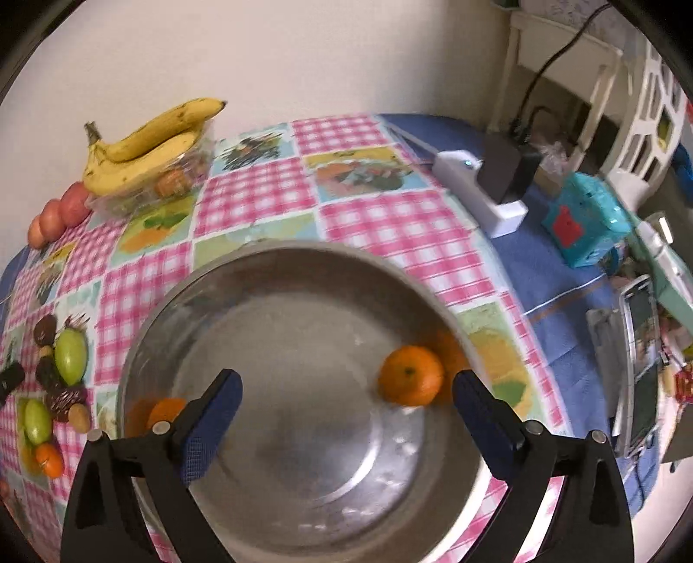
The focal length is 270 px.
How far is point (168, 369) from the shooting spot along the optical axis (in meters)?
0.16

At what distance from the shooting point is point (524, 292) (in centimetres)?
19.5

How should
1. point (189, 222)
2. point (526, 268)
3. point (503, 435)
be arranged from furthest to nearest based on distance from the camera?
point (189, 222), point (526, 268), point (503, 435)

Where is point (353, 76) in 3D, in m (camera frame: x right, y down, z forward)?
(0.014, -0.352, 0.315)

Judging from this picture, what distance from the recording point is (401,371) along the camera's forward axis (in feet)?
0.46

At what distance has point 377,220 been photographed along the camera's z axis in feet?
0.73

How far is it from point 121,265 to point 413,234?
299 mm

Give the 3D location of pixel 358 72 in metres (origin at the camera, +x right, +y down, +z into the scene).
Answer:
(0.022, -0.357, 0.311)

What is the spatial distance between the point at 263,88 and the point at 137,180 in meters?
0.23

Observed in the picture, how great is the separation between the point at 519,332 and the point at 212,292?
0.24m

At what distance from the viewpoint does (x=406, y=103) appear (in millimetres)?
371

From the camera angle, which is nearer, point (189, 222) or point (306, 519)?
point (306, 519)

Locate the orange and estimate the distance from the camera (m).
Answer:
(410, 374), 0.139 m

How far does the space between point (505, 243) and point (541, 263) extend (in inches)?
1.76

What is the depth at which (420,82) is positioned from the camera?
33.7 cm

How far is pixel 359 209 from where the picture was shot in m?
0.23

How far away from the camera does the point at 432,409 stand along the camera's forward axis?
15.0 cm

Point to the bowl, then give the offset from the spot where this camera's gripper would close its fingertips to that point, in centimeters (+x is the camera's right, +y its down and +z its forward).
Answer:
(277,268), offset (-4.9, -5.7, 5.4)

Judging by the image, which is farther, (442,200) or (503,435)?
(442,200)
